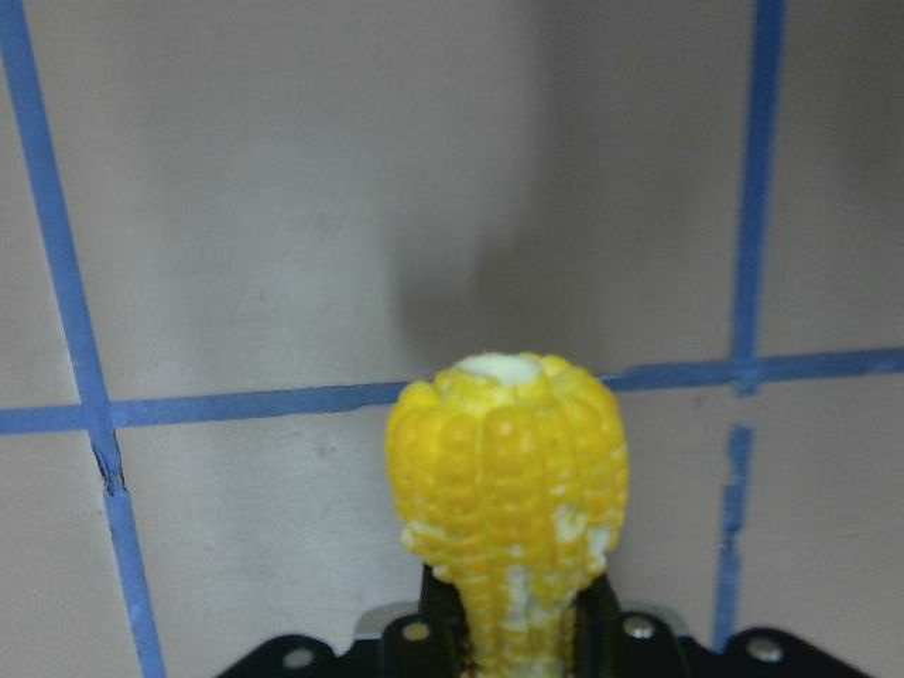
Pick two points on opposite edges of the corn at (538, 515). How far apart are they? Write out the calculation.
True span ≈ 4.5 cm
Endpoints: (399, 515), (623, 515)
Span in the image = 623 - 399 = 224 px
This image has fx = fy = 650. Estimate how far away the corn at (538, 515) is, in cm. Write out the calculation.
Distance from the camera = focal length × true span / span in the image = 650 × 4.5 / 224 = 13.1 cm
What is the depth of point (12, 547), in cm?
25.3
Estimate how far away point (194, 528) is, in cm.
25.3
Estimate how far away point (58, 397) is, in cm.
23.7
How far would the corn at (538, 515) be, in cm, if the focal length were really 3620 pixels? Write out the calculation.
Distance from the camera = focal length × true span / span in the image = 3620 × 4.5 / 224 = 72.7 cm
